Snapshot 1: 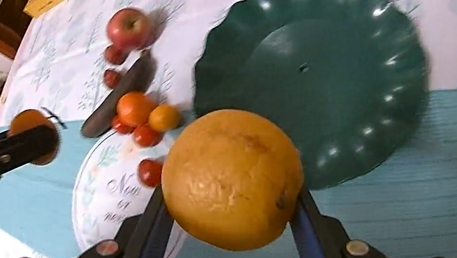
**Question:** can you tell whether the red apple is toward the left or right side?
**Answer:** left

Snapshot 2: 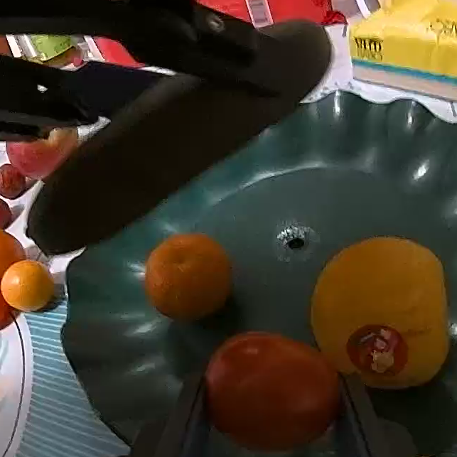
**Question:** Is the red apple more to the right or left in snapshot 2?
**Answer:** left

